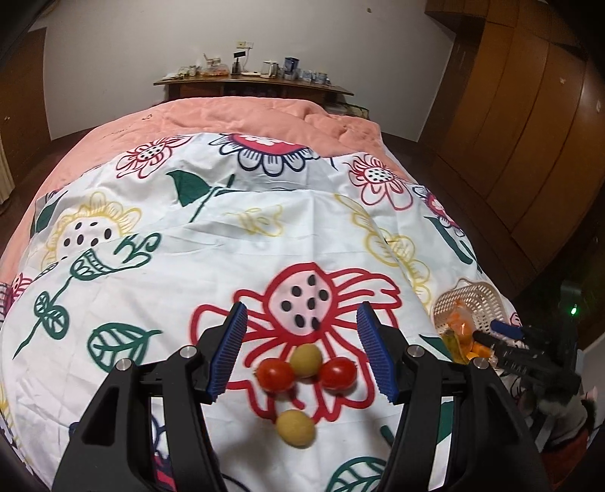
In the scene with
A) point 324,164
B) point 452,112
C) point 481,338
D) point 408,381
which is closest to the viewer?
point 408,381

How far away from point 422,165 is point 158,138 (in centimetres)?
295.5

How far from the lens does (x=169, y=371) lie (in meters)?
0.062

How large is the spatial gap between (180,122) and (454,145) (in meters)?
2.245

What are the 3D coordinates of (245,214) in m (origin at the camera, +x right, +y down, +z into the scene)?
(-0.065, -0.041, 0.275)

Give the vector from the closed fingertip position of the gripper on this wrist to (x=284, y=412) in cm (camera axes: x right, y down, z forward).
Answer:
(-1.0, 8.0, 0.3)

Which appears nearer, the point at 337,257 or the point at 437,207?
the point at 337,257

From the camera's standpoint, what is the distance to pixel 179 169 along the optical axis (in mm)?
386

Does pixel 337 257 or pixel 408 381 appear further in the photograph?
pixel 337 257

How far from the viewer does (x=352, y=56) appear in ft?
6.580

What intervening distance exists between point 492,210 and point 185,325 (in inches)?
83.39

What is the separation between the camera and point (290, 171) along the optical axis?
0.425 meters

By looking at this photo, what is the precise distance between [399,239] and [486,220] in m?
1.744

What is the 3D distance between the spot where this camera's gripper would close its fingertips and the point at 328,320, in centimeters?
9.0

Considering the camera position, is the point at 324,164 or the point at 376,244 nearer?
the point at 376,244

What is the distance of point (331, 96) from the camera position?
236.4 cm

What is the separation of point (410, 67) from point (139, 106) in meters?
3.465

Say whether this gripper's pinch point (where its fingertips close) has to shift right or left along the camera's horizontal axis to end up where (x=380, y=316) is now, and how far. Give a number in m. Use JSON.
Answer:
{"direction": "right", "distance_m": 0.079}

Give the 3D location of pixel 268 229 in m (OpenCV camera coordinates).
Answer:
(-0.038, -0.022, 0.279)

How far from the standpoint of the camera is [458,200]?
178.9 centimetres

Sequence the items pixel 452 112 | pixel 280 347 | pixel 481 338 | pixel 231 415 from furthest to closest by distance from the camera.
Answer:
pixel 452 112, pixel 481 338, pixel 280 347, pixel 231 415

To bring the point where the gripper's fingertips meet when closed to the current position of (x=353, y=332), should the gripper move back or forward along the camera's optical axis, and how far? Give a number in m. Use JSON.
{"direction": "forward", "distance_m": 0.069}

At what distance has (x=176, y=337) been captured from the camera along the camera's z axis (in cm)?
15.7

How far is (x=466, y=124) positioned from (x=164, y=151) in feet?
7.594

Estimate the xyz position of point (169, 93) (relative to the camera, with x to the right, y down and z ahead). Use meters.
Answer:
(-1.513, -1.798, 1.941)

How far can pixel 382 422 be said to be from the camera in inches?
5.34

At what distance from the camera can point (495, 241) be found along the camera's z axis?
1390 mm
